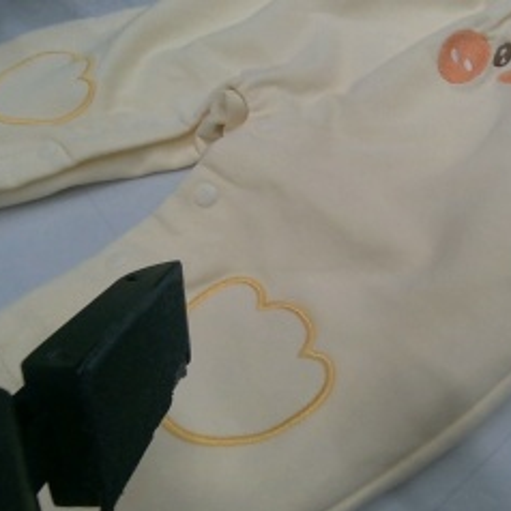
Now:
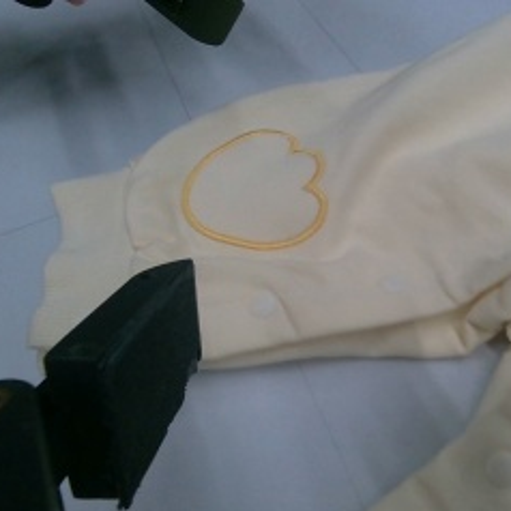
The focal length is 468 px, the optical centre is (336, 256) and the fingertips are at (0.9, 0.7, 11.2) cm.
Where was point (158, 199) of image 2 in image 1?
out of view
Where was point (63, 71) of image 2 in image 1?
out of view
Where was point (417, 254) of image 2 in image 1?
[166, 107]
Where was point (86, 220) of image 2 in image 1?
out of view
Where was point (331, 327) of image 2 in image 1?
[96, 151]
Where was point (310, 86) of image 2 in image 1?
[85, 21]
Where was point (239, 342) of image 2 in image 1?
[30, 173]
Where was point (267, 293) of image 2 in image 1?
[50, 142]
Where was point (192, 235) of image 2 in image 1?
out of view
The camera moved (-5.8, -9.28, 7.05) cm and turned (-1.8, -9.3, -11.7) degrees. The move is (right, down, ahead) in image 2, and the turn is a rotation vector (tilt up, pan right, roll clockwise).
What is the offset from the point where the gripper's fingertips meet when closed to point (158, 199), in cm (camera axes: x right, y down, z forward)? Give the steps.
Same point in image 1: out of view, so can't triangulate
Estimated depth ~ 17.9 cm
Right of the camera = (x - centre x) * depth / focal length = (158 - 336) * 17.9 / 468 = -6.8 cm
Down from the camera = (y - centre y) * depth / focal length = (199 - 256) * 17.9 / 468 = -2.2 cm
Offset = (right, down, depth) - fingertips = (-6.8, -2.2, 17.9) - (0.9, 0.7, 11.2) = (-7.7, -2.9, 6.7) cm
Would the fingertips close on that exact spot? no
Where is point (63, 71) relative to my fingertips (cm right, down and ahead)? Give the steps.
Same point in image 1: out of view, so can't triangulate
Estimated depth ~ 26.7 cm
Right of the camera ~ -15.7 cm
Down from the camera ~ -10.7 cm
Offset = (right, down, depth) - fingertips = (-15.7, -10.7, 26.7) - (0.9, 0.7, 11.2) = (-16.6, -11.4, 15.5) cm
Would the fingertips close on that exact spot? no
